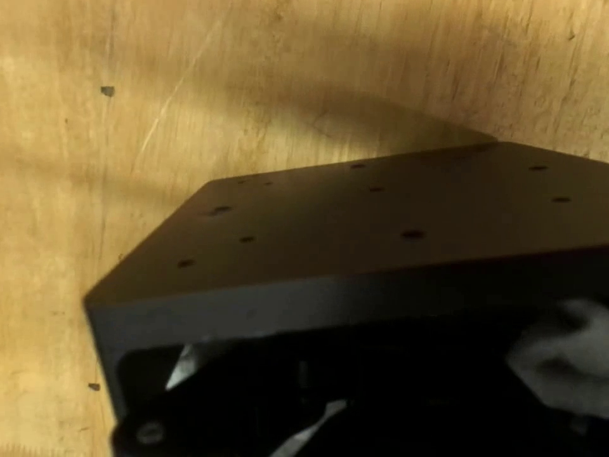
Measured from the camera, the farther of the spot at (516, 51) and the spot at (535, 355) is the spot at (516, 51).
Of the pair the spot at (192, 38) and the spot at (353, 304), the one farther out is the spot at (192, 38).
Measured from the camera, the spot at (290, 309) is 3.2 inches away.
The estimated distance from the spot at (535, 355) to the spot at (102, 193) is 7.4 inches.
Looking through the camera, the spot at (273, 157) is about 8.4 inches away.
